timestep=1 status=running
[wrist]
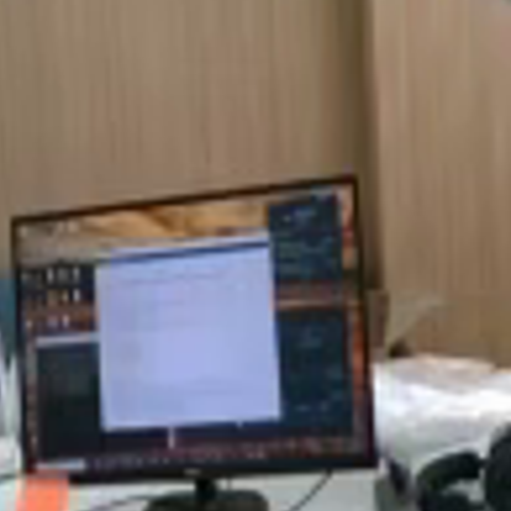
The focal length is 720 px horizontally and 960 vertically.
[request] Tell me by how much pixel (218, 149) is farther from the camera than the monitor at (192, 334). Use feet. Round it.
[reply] 5 feet
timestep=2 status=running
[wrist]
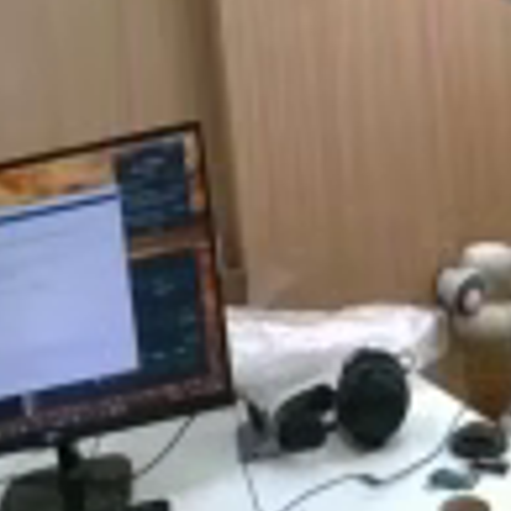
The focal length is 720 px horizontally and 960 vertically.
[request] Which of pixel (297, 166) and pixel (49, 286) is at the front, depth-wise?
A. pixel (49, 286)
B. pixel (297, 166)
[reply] A. pixel (49, 286)
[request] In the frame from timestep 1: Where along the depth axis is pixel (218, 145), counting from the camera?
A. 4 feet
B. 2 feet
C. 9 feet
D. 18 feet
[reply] C. 9 feet
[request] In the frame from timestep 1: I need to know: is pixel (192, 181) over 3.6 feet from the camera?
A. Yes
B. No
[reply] A. Yes
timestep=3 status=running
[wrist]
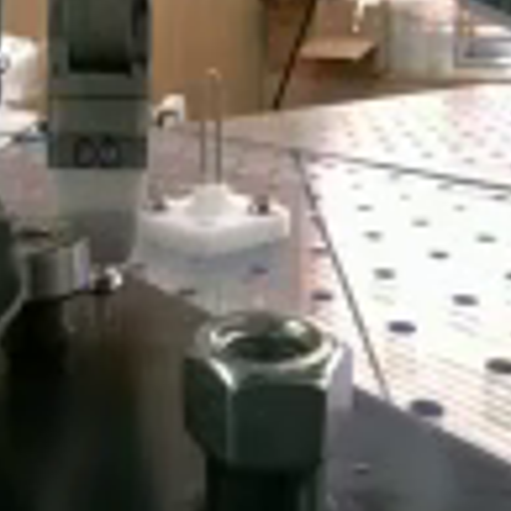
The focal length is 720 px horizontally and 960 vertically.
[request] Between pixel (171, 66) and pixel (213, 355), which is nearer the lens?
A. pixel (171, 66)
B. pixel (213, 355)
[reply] B. pixel (213, 355)
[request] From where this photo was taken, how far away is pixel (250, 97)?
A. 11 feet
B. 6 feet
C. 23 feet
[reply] A. 11 feet
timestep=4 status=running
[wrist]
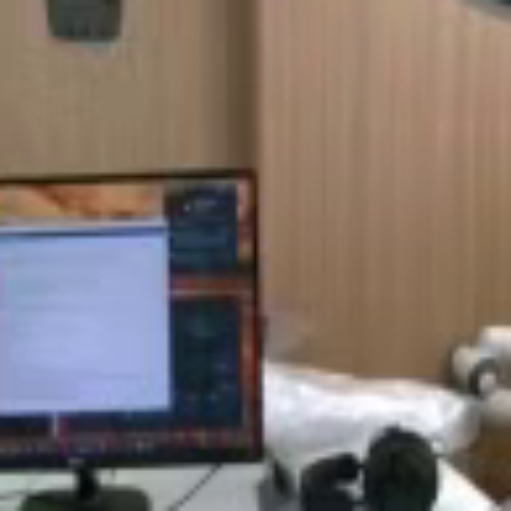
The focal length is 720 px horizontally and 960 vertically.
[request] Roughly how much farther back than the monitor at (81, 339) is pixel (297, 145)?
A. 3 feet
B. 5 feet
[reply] B. 5 feet
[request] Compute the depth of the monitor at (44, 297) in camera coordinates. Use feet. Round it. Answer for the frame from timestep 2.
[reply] 3 feet
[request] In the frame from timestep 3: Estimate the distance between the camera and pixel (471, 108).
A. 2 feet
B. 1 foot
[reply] A. 2 feet
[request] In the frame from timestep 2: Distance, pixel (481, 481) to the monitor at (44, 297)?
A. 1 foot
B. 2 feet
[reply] B. 2 feet
